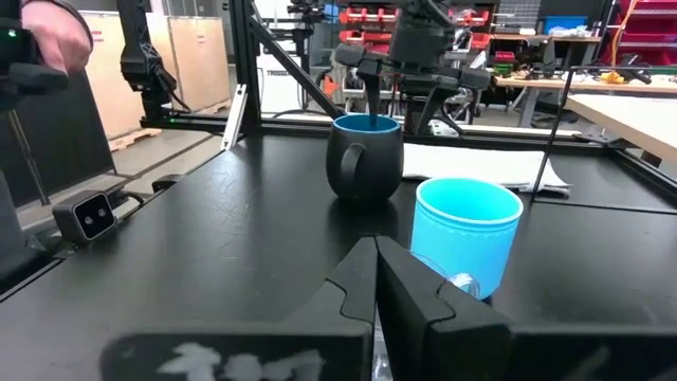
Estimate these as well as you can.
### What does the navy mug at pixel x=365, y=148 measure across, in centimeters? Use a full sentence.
Width-wise, the navy mug at pixel x=365, y=148 comes in at 9.9 centimeters.

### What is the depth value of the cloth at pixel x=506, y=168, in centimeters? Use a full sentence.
The cloth at pixel x=506, y=168 is at a depth of 56.6 centimeters.

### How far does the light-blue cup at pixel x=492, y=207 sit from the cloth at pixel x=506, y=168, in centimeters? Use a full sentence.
The Euclidean distance from the cloth at pixel x=506, y=168 to the light-blue cup at pixel x=492, y=207 measures 29.4 centimeters.

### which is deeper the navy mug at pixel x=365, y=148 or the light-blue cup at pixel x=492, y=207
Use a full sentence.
Of the pair the navy mug at pixel x=365, y=148 and the light-blue cup at pixel x=492, y=207, the one farther out is the navy mug.

